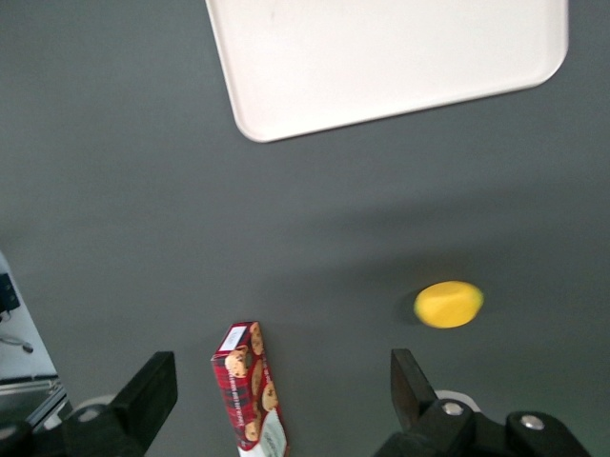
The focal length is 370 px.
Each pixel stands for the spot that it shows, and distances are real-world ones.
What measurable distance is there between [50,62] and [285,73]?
29.5cm

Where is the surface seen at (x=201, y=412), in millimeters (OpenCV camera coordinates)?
(-175, 296, 606)

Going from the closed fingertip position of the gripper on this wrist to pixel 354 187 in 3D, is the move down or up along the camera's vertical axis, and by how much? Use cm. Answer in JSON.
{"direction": "up", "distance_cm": 11.2}

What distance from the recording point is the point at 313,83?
43.7cm

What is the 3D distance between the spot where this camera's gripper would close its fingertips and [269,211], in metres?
0.340

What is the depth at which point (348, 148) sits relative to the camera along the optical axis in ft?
1.502

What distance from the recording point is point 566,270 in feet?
1.576

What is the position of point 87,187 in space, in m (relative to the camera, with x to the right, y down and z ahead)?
(-0.302, -0.064, 0.503)

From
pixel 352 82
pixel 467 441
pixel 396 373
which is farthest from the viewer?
pixel 352 82

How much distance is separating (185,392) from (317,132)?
18.08 inches

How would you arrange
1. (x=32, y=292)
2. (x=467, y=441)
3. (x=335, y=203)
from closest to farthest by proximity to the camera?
1. (x=467, y=441)
2. (x=335, y=203)
3. (x=32, y=292)

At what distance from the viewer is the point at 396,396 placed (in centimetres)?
14.0

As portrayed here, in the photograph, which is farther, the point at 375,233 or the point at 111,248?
the point at 111,248

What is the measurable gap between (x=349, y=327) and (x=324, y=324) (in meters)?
0.036

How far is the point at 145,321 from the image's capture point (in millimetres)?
562

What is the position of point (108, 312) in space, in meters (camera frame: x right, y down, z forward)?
(-0.306, 0.121, 0.563)

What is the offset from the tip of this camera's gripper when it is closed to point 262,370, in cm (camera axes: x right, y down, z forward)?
(-5.5, 15.0, 38.0)

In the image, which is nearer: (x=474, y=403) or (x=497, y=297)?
(x=497, y=297)

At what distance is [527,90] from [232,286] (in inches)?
17.56

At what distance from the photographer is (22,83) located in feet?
1.537

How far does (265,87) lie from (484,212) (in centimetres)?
31.4

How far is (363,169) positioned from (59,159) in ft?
1.333

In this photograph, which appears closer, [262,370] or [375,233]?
[375,233]

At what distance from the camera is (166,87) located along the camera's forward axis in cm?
45.4

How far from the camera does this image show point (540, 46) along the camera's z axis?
406mm

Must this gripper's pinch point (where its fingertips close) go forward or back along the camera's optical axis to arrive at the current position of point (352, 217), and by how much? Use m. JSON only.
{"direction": "forward", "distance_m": 0.321}

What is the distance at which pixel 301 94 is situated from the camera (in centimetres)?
44.2
